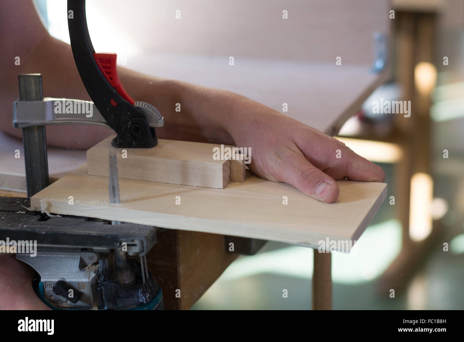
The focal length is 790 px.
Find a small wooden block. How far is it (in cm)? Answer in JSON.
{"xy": [167, 163], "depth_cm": 87.4}
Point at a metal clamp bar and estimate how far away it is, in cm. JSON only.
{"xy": [70, 112], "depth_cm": 84.9}
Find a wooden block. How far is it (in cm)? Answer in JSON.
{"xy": [220, 207], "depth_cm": 81.2}
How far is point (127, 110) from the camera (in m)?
0.855
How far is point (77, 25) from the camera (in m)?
0.826
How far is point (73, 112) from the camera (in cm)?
85.0
